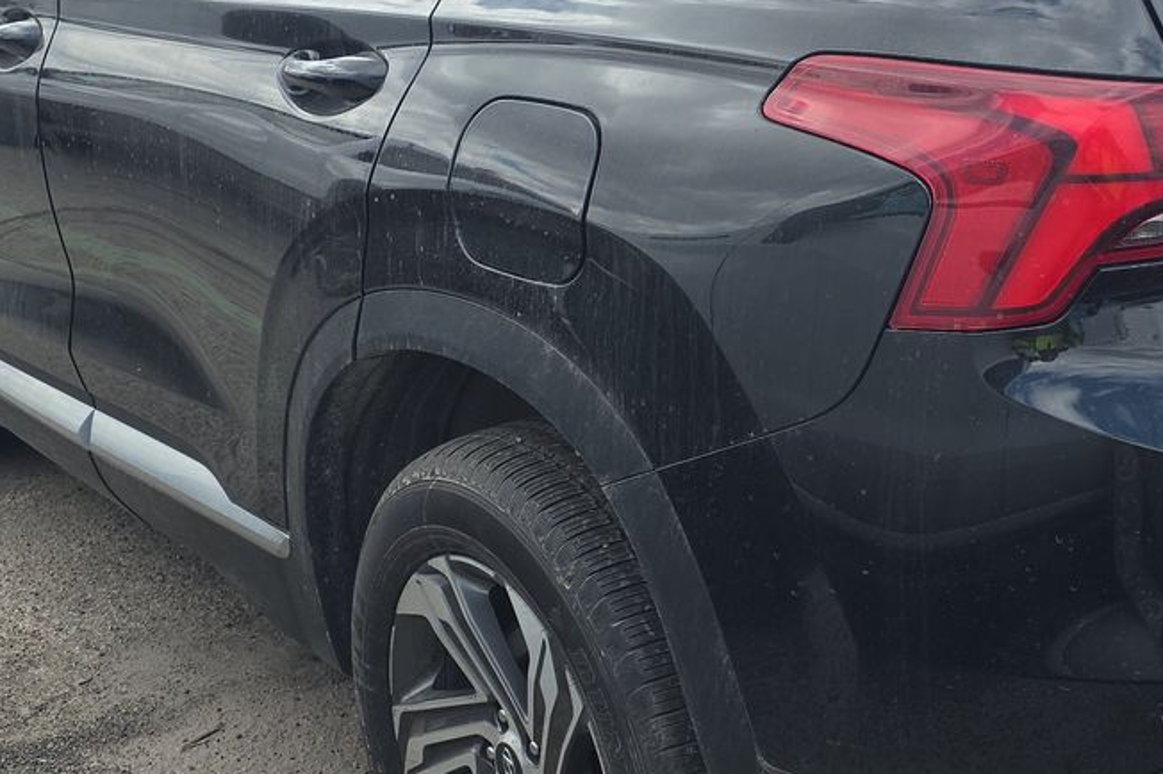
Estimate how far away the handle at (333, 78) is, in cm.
202.4
